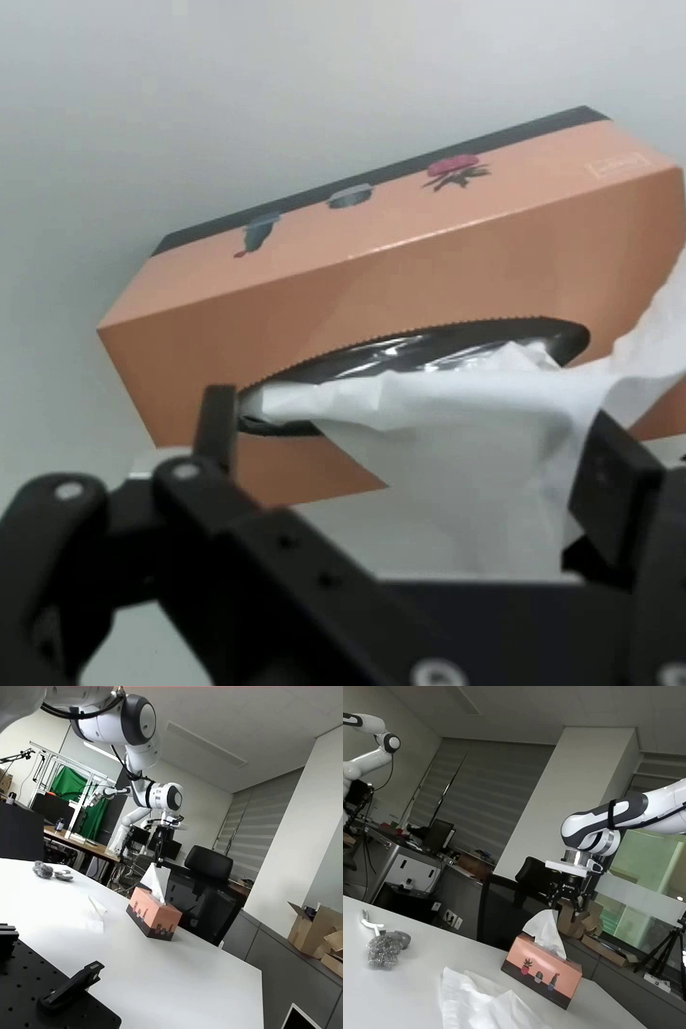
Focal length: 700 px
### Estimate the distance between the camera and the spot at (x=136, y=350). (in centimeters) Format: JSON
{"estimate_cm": 29.7}

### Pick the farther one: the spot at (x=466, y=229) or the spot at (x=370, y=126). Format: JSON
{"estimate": "spot at (x=370, y=126)"}

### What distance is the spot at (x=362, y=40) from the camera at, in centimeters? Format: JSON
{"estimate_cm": 35.6}

